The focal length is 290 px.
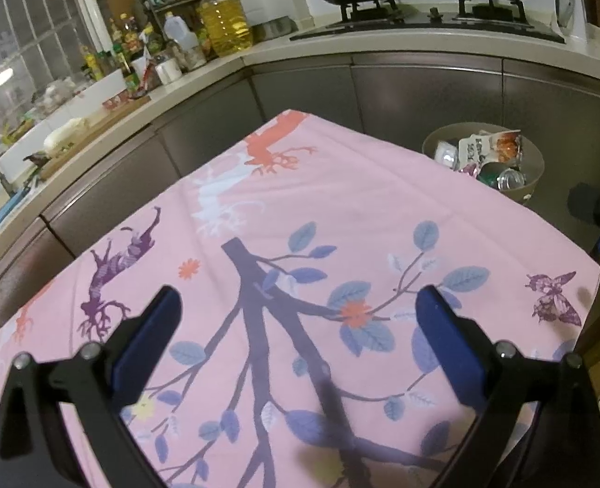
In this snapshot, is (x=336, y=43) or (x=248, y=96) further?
(x=248, y=96)

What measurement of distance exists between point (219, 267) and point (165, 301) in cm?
22.8

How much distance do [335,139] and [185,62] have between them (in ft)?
2.644

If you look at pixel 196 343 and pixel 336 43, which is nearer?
pixel 196 343

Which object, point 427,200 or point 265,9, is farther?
point 265,9

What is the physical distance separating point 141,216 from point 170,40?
2.829 feet

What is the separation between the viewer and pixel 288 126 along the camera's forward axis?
50.0 cm

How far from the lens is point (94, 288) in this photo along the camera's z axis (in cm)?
35.4

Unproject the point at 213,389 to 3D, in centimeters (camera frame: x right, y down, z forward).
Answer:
(-7.6, 13.1, 22.5)

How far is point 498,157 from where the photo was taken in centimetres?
34.4

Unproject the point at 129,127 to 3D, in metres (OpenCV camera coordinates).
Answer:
(-0.428, -0.280, 0.579)

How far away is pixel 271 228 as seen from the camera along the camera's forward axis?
33.8 cm

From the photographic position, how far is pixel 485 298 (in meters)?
0.214

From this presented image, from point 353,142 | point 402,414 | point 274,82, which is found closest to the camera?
point 402,414

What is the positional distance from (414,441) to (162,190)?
782 mm

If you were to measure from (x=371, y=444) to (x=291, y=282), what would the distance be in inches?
6.66

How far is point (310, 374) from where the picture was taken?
218mm

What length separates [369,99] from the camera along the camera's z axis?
0.649 m

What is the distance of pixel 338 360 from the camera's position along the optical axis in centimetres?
22.1

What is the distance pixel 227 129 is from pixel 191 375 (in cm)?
77.6

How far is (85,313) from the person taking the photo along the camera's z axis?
322mm

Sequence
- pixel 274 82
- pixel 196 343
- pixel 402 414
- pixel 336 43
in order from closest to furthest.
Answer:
pixel 402 414, pixel 196 343, pixel 336 43, pixel 274 82

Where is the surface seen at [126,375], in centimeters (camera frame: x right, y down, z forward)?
(-5.0, 4.0, 6.7)
